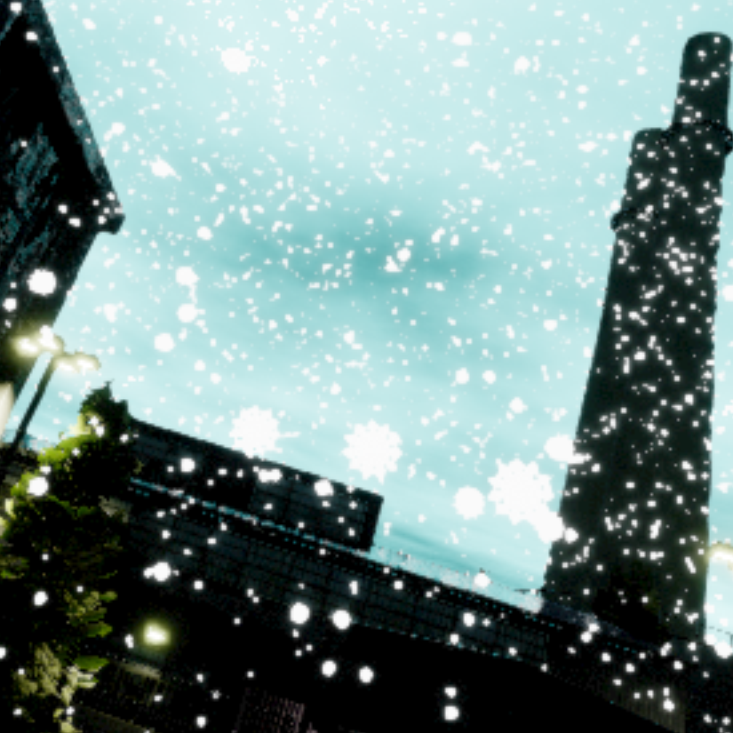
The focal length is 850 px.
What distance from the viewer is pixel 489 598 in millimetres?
26896

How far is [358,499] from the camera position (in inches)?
1217

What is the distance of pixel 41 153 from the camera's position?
23.1 metres

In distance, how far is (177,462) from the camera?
102 feet

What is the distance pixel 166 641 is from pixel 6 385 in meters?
8.89

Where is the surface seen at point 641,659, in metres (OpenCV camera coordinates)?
(7.71, 8.19, 26.77)

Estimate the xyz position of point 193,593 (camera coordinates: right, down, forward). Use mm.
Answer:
(-5381, 6646, 26512)

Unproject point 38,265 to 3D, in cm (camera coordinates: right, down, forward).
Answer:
(-1012, -317, 2513)

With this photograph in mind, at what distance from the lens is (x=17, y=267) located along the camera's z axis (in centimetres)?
2387

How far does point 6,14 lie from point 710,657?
5264 cm

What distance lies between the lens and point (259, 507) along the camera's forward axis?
30671mm

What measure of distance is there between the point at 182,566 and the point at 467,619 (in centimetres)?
2060

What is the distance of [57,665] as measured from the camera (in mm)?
21841

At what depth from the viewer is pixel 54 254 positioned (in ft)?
85.4

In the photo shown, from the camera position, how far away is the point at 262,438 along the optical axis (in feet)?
7.53
